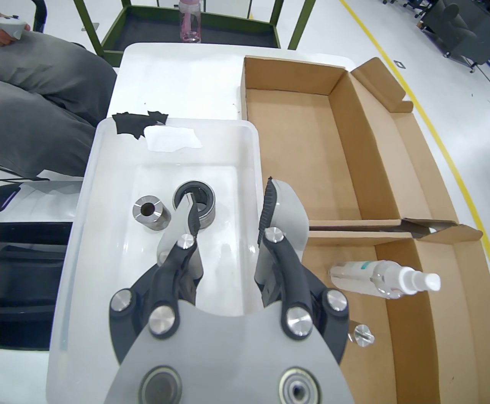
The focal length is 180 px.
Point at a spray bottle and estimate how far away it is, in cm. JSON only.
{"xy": [375, 277], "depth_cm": 19.2}
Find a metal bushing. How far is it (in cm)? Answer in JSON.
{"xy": [150, 213], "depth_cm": 24.7}
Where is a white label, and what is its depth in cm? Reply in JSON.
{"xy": [173, 139], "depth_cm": 26.0}
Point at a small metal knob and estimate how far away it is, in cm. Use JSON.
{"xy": [363, 336], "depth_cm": 20.8}
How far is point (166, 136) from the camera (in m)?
0.252
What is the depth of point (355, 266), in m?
0.225
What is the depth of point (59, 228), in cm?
48.5
